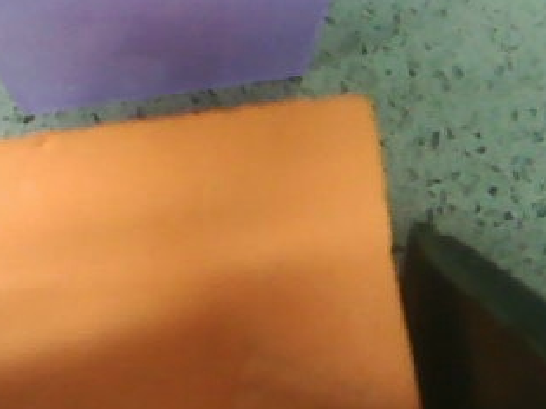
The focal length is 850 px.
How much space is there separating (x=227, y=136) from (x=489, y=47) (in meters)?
0.098

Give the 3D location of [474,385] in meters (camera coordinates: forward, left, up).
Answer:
(0.101, -0.022, -0.020)

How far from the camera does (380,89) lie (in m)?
0.179

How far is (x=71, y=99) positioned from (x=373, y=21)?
6.6 cm

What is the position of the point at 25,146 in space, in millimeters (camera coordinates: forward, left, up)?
(100, 30, 7)

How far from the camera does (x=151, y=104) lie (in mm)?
175

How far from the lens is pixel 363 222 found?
4.11 inches

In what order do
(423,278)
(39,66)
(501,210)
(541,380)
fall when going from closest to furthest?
(541,380) → (423,278) → (39,66) → (501,210)

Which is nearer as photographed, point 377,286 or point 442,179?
point 377,286

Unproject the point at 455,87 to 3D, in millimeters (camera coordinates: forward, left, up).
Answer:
(181, -38, 24)

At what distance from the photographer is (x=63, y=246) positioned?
0.098 m

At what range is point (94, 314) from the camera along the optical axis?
96mm

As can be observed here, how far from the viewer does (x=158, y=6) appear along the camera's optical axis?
0.130 meters

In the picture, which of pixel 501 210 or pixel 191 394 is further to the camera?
pixel 501 210

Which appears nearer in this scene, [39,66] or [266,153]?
[266,153]

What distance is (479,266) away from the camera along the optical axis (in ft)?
0.352

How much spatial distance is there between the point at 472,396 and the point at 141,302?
0.125 feet

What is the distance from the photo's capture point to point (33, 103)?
166 millimetres

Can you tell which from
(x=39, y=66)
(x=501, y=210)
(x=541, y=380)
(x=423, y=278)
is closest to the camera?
(x=541, y=380)

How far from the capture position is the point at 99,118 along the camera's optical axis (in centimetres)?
17.4

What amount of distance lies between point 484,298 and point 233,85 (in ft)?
0.297

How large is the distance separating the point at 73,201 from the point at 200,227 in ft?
0.050

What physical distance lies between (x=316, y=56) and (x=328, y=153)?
0.259 feet
